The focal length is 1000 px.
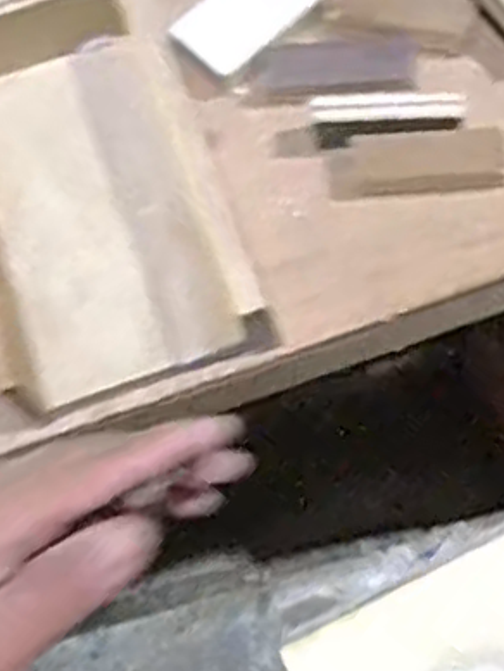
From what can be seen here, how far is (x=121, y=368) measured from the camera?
50.4 cm

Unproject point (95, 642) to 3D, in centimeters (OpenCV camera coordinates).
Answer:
(-18.8, 37.2, 120.9)

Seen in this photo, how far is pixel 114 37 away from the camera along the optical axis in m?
0.561

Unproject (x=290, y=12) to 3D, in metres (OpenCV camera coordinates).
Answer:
(0.022, -0.175, 0.564)

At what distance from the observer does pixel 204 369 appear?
0.507 meters

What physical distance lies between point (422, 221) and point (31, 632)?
0.317 m

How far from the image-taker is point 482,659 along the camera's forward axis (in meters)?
0.343

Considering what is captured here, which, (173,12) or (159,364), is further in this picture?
(173,12)

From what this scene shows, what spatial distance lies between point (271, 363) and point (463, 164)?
144mm

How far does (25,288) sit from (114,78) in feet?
0.415

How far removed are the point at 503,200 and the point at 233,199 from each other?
0.462 ft

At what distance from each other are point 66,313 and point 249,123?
5.63 inches

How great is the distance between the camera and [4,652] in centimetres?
28.7

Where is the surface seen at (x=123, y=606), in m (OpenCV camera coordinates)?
(-0.156, 0.331, 1.217)

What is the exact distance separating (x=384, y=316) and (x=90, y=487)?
23.1cm

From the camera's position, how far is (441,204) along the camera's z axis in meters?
0.528

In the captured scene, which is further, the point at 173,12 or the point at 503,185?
the point at 173,12

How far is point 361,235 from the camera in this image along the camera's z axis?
526 mm

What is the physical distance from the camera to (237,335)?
504 millimetres

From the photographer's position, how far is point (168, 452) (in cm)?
33.0
